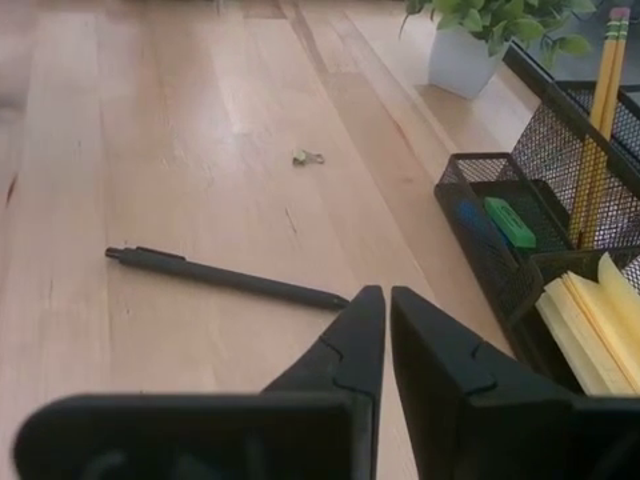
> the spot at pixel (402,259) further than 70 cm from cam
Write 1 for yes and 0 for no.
0
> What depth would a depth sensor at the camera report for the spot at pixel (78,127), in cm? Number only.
32
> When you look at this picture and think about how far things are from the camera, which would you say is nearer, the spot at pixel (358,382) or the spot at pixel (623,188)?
spot at pixel (358,382)
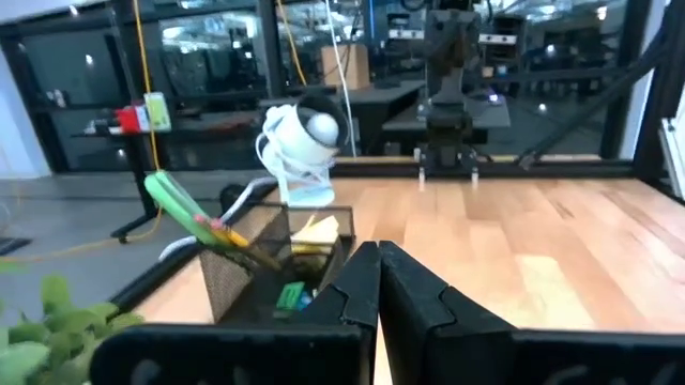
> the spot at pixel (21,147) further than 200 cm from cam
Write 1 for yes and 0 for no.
1
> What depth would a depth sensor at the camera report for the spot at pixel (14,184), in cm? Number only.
386
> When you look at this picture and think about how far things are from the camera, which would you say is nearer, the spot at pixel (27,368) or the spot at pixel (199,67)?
spot at pixel (27,368)
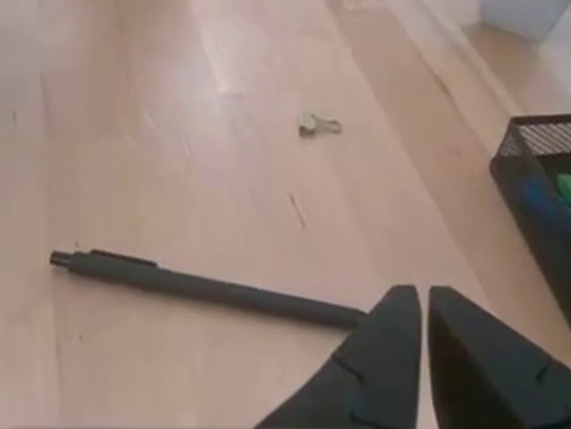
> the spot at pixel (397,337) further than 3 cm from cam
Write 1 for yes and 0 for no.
1
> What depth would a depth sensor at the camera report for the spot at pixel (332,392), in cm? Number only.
7
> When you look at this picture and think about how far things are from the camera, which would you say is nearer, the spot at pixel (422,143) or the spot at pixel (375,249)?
spot at pixel (375,249)
